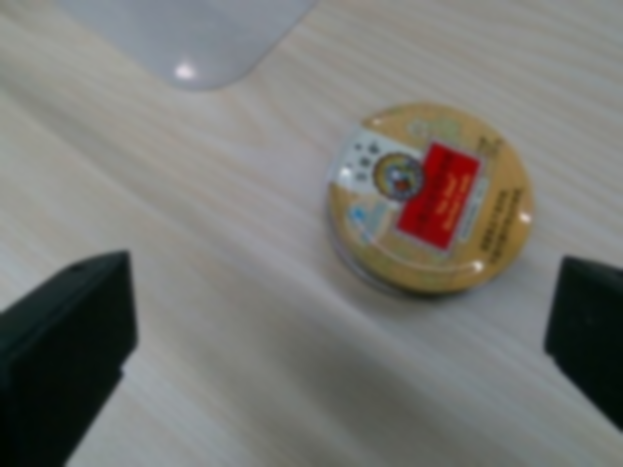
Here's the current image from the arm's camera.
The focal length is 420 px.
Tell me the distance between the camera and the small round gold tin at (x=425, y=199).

Depth: 14.3 centimeters.

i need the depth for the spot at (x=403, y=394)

About 14.6 centimeters from the camera.

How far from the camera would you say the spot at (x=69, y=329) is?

Approximately 6.4 centimeters.

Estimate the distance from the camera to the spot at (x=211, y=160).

About 17.0 centimeters.

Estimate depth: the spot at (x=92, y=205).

Looks like 16.2 centimeters.

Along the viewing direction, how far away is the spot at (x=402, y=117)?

About 15.3 centimeters from the camera.

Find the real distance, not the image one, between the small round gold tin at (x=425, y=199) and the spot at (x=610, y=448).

Looks like 10.4 centimeters.

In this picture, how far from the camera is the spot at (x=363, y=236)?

Looks like 13.8 centimeters.

